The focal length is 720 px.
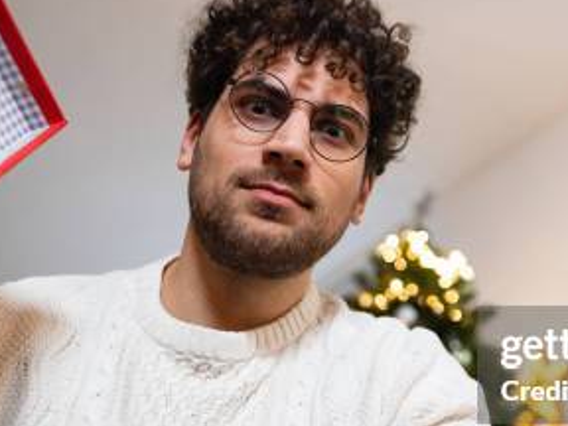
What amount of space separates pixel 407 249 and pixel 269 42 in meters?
1.08

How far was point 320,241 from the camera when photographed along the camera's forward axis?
646mm

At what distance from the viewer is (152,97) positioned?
152cm

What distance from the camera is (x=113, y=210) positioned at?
1.01 m

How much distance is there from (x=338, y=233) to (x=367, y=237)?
130 centimetres

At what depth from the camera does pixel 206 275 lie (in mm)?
685

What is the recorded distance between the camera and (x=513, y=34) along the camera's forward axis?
1725 millimetres

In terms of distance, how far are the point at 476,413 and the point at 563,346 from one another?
0.35 ft

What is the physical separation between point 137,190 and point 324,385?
0.71 meters

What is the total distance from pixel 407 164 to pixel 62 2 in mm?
944

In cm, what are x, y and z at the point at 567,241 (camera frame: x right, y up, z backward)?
(83, -8, -203)

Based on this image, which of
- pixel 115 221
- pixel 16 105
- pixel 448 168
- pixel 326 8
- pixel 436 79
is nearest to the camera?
pixel 16 105

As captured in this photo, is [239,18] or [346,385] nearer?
[346,385]

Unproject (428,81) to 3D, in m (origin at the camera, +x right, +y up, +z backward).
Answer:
(0.37, 0.33, -1.78)

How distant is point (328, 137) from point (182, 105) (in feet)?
1.21

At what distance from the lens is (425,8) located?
1651 millimetres

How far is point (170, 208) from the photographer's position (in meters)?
1.03

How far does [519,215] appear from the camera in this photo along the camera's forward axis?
215 centimetres

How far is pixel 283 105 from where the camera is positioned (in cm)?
67

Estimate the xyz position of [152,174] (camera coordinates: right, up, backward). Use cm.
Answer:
(-22, 6, -124)

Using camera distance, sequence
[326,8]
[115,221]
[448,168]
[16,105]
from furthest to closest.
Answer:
[448,168], [115,221], [326,8], [16,105]

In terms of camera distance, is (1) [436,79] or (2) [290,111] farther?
(1) [436,79]

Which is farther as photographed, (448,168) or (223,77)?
(448,168)
